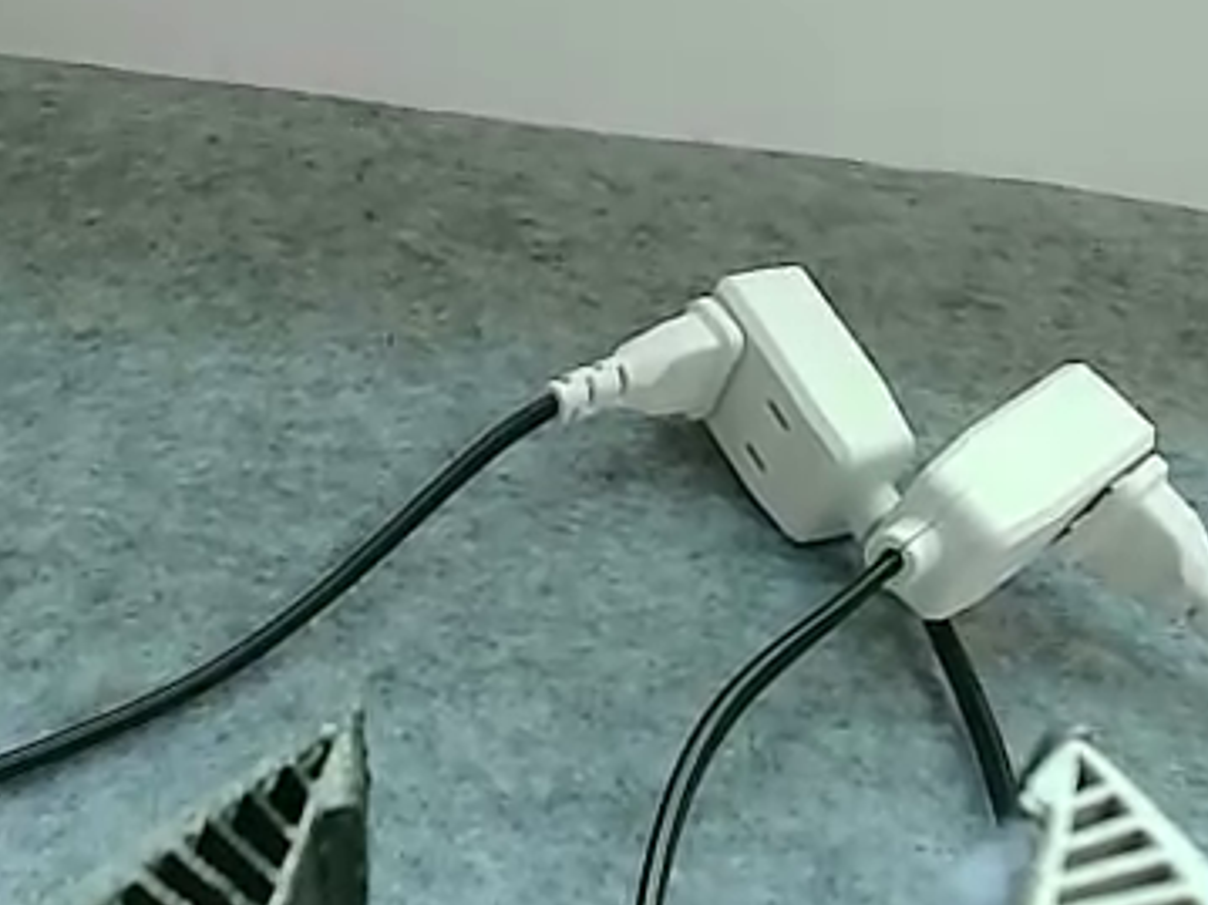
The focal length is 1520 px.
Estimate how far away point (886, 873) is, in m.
0.230
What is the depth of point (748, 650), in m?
0.262
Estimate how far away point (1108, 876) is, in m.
0.106
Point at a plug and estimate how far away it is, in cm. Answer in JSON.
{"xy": [1014, 482], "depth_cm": 24.5}
